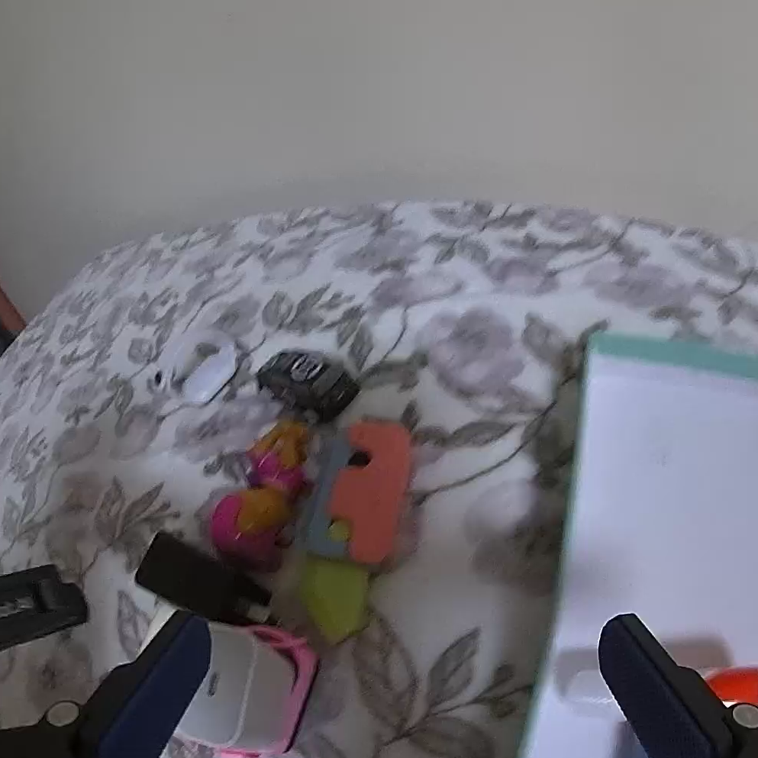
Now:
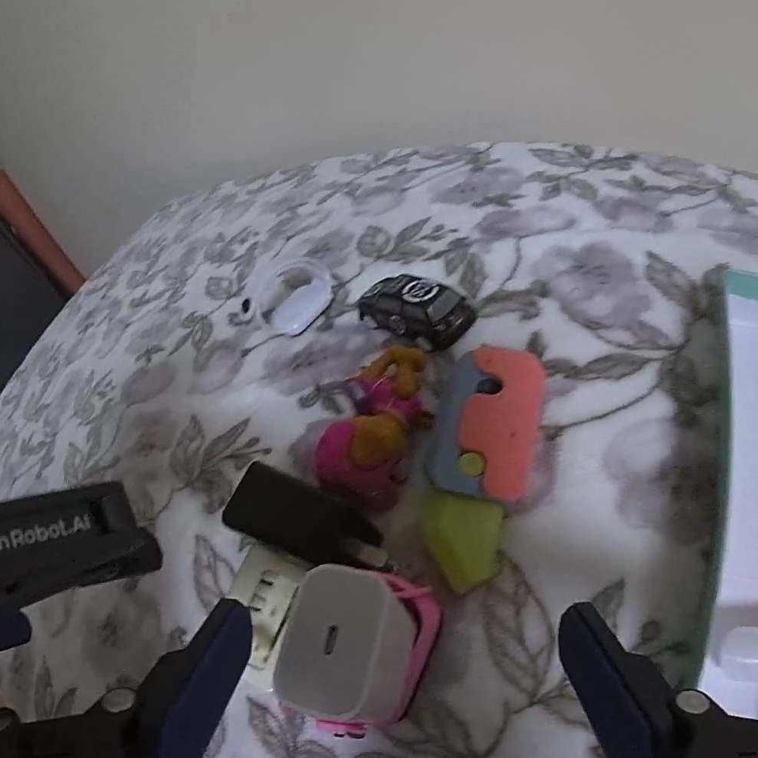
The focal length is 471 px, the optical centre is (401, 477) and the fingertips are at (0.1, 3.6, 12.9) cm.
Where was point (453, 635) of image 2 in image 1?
[329, 679]
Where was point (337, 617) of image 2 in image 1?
[217, 667]
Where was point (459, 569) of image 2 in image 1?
[331, 622]
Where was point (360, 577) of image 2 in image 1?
[233, 634]
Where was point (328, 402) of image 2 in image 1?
[229, 470]
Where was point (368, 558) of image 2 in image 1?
[253, 615]
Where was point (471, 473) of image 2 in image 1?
[340, 539]
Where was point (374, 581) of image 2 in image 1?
[244, 637]
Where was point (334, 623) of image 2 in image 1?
[216, 670]
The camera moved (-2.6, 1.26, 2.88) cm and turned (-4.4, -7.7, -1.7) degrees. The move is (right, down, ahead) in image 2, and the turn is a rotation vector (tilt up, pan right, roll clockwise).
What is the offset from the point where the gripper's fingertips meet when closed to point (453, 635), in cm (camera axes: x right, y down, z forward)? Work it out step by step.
Same point in image 1: (329, 679)
Lens distortion: too large to triangulate
Depth ≈ 16.6 cm
Right of the camera ≈ 1.9 cm
Down from the camera ≈ 5.8 cm
Offset = (right, down, depth) - fingertips = (1.9, 5.8, 16.6) - (0.1, 3.6, 12.9) = (1.8, 2.2, 3.7) cm
Between the fingers? no
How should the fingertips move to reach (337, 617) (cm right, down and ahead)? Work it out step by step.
Same point in image 1: (217, 667)
Lens distortion: too large to triangulate
Depth ≈ 12.2 cm
Right of the camera ≈ -1.7 cm
Down from the camera ≈ 3.8 cm
Offset = (right, down, depth) - fingertips = (-1.7, 3.8, 12.2) - (0.1, 3.6, 12.9) = (-1.8, 0.2, -0.7) cm
Between the fingers? yes
